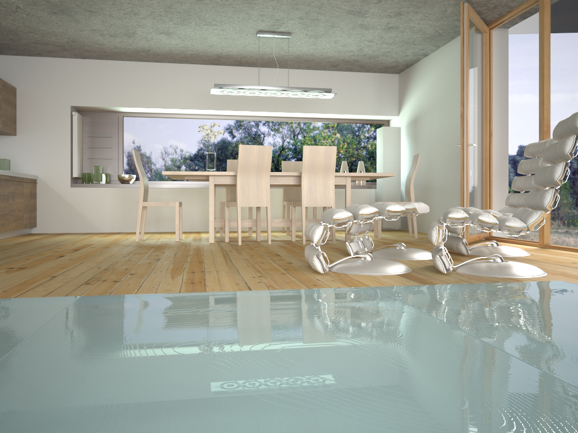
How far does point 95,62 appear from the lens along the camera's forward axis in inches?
278

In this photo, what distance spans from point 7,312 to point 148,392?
1165 millimetres

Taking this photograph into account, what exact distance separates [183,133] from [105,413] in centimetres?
694

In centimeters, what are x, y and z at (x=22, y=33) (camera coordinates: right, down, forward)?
(-318, -201, 597)

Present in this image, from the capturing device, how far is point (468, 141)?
4969 millimetres

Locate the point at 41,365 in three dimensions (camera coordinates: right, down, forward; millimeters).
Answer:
(-671, 444, 1357)

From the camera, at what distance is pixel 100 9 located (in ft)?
17.2

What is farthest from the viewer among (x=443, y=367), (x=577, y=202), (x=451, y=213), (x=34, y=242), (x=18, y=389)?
(x=34, y=242)

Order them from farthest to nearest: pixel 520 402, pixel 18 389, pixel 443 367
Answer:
1. pixel 443 367
2. pixel 18 389
3. pixel 520 402

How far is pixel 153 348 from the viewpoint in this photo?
4.97 feet

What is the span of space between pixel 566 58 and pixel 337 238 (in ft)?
9.82

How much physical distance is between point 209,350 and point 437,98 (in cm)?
587

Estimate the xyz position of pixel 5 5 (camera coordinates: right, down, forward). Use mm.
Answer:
(-2897, -2006, 5110)

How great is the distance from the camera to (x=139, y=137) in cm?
759

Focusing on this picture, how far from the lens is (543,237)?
4.77 m

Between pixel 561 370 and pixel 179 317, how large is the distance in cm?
128

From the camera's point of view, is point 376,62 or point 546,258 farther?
point 376,62

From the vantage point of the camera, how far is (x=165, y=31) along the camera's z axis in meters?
5.89

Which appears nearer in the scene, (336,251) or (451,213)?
(451,213)

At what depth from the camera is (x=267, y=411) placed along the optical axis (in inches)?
41.7

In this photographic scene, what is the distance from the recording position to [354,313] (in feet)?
6.49

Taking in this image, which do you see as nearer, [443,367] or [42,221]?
[443,367]

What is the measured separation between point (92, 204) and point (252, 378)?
6.41 m
